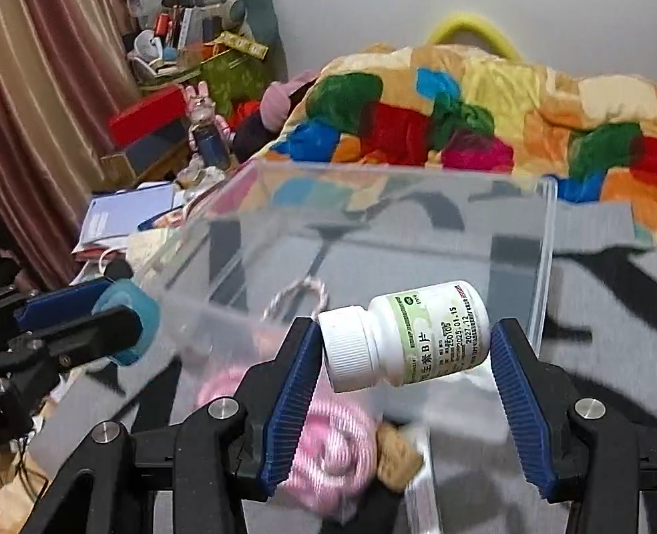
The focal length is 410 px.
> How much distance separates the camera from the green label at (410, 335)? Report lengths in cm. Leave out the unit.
11.5
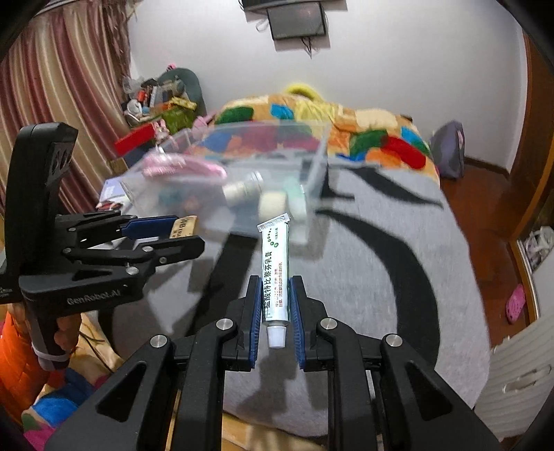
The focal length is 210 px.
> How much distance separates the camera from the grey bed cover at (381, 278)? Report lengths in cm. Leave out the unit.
16.5
